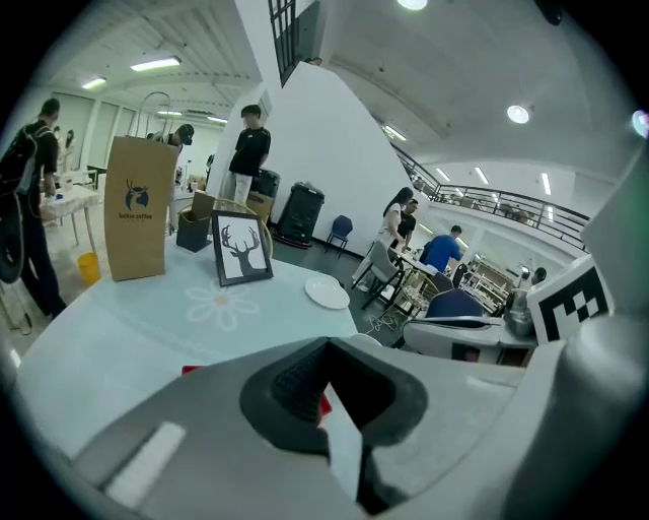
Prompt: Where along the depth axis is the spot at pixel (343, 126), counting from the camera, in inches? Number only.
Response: 95.2

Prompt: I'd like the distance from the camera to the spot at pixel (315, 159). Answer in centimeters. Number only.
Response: 261.2

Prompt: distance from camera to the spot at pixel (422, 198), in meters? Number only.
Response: 4.480

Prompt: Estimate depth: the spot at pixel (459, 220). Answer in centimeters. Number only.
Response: 360.4

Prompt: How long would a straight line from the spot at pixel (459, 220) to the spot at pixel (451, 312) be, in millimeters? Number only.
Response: 4342

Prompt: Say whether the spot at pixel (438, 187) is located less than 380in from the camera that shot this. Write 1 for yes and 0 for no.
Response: 1

